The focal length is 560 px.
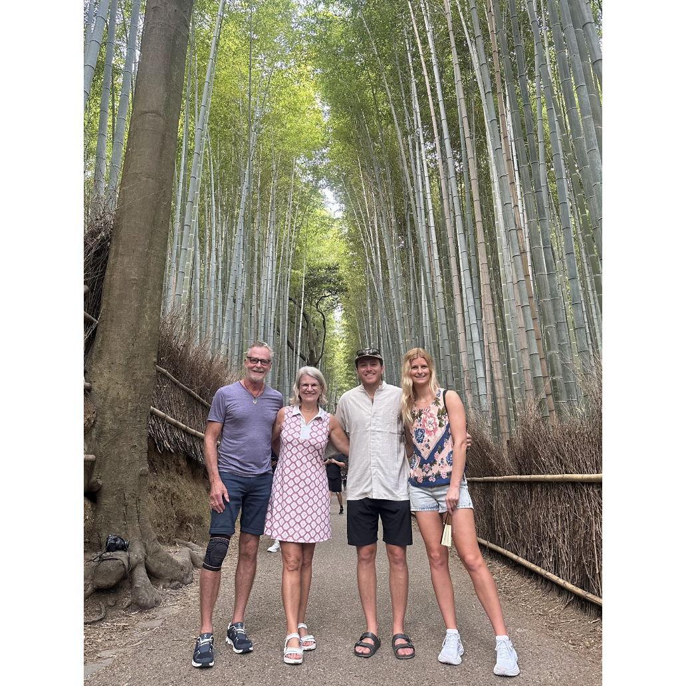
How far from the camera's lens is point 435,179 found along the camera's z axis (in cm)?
864

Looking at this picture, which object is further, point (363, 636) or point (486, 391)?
point (486, 391)

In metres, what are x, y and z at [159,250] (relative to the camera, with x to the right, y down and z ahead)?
(-1.03, -0.52, 3.10)

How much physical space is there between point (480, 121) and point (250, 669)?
6515 mm

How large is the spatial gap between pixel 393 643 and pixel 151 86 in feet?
9.97

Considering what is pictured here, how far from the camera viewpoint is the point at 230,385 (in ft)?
7.68

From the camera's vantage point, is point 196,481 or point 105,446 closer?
point 105,446

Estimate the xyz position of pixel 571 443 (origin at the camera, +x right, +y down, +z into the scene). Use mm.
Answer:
(1128, 494, 2742)

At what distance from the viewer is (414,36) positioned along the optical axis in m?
6.45

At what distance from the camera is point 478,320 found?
7145mm

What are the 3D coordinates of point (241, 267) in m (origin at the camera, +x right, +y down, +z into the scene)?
(-1.58, -1.18, 8.66)

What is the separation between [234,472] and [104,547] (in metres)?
0.93

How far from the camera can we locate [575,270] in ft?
11.0

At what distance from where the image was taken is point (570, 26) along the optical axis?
2.65 metres

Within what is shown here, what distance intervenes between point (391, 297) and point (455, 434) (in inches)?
369

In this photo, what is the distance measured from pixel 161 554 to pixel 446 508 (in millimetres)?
1607

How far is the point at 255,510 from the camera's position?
2297 millimetres

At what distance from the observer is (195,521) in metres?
4.17

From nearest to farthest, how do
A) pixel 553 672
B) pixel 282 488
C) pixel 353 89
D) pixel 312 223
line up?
pixel 553 672
pixel 282 488
pixel 353 89
pixel 312 223

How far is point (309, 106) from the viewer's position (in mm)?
10578

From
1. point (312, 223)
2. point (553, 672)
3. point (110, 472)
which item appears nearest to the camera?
point (553, 672)

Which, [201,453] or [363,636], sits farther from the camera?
[201,453]

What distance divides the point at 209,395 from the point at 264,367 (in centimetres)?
323
